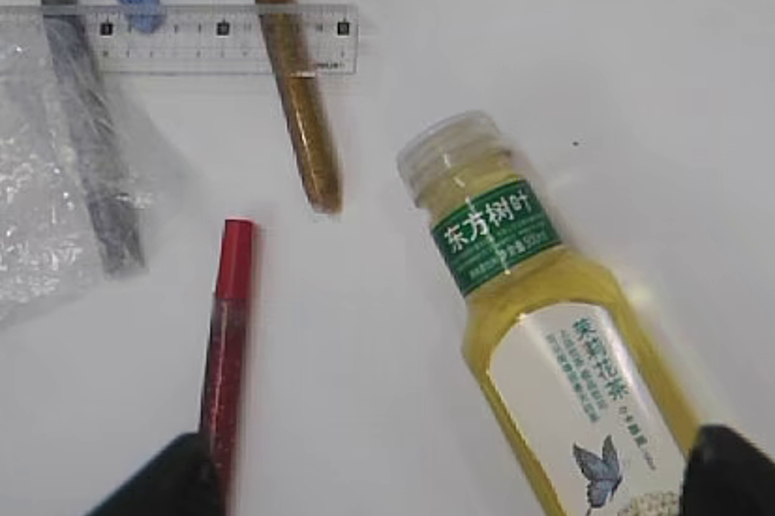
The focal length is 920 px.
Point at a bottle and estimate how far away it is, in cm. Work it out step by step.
Position in the image: (597, 421)
Edges: (509, 440), (661, 362)
Span in the image = √((661 − 509)² + (440 − 362)²) = 171 px
True span ≈ 5.6 cm
Distance from the camera = focal length × true span / span in the image = 920 × 5.6 / 171 = 30.1 cm
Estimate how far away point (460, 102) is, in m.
0.372
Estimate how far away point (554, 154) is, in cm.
36.4
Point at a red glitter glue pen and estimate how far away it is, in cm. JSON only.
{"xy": [231, 299], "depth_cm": 36.7}
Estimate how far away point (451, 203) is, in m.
0.320
